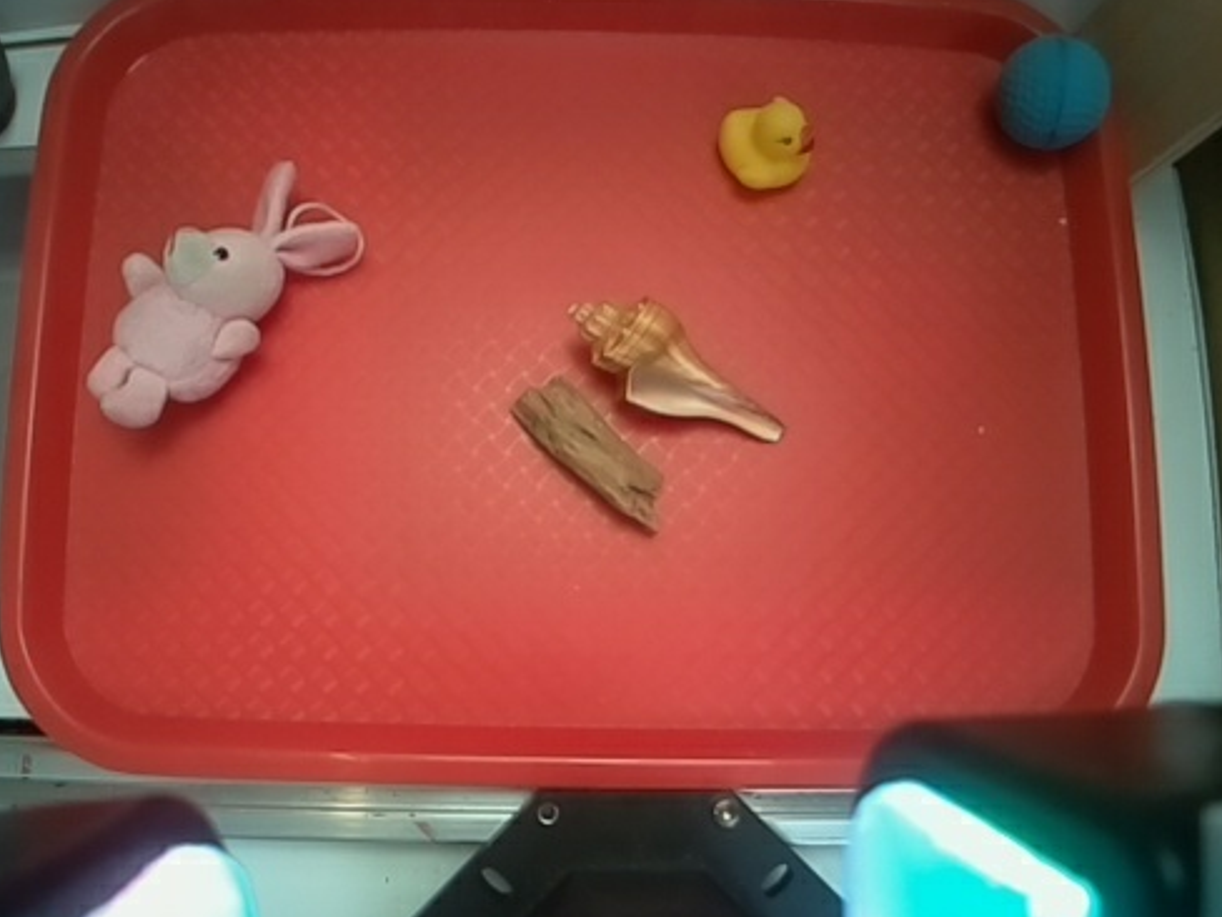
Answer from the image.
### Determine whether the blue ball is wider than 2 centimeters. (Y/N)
Y.

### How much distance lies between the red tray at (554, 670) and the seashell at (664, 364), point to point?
11.0 centimeters.

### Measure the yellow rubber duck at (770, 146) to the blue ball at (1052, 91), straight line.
10.8 centimeters.

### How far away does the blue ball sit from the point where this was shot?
28.4 centimeters.

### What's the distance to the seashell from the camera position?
27.1 centimeters.

